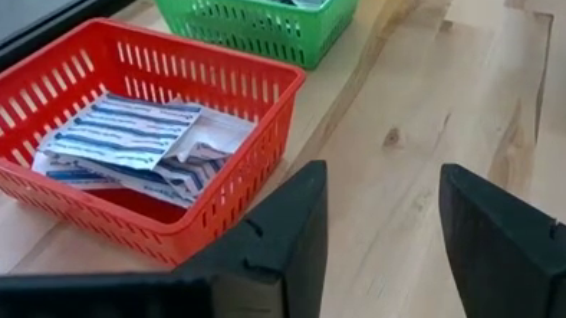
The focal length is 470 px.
Would the horizontal pixel coordinate of the centre be smaller than that of the red basket at pixel <122, 59>?
Answer:
No.
To move the red basket at pixel <122, 59> toward the middle of the image, do I slide it right or left?
Answer:
Right.
